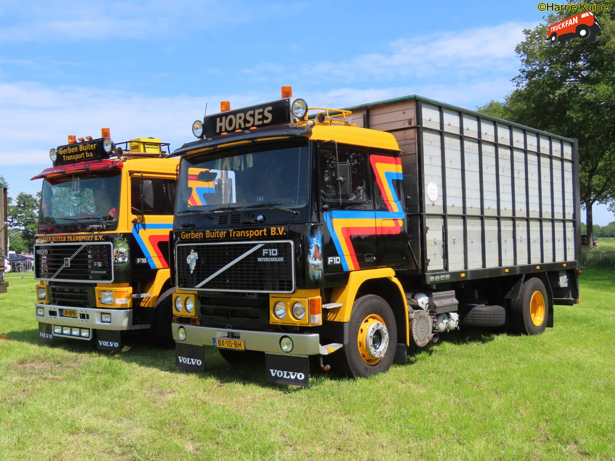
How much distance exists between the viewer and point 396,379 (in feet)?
22.6

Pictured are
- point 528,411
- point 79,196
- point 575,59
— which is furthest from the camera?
point 575,59

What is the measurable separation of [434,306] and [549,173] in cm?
464

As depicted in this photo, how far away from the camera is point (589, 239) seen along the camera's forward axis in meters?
33.4

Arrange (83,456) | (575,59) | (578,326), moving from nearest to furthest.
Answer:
(83,456), (578,326), (575,59)

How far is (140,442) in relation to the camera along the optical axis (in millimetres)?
4988

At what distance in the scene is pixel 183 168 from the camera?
24.5ft

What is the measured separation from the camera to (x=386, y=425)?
208 inches

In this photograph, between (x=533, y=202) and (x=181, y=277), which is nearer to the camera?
(x=181, y=277)

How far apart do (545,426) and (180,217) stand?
4708mm

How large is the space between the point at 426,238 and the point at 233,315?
2801 mm

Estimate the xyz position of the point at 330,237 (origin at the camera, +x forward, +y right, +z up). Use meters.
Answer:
(6.40, 0.26, -0.07)

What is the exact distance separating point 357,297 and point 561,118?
24.3 meters

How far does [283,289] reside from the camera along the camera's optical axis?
20.6 ft

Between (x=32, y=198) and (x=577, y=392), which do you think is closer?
(x=577, y=392)

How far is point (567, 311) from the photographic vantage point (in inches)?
527

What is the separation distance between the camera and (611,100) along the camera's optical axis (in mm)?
23938

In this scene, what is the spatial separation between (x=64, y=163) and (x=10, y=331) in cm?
399

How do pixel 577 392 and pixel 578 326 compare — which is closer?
pixel 577 392

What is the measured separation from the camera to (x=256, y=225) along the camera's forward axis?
6473mm

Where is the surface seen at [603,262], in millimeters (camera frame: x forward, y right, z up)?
(33000, 16802, -1828)

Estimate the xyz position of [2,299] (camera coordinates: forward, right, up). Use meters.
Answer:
(17.45, -9.17, -2.08)

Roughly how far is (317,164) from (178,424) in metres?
3.00
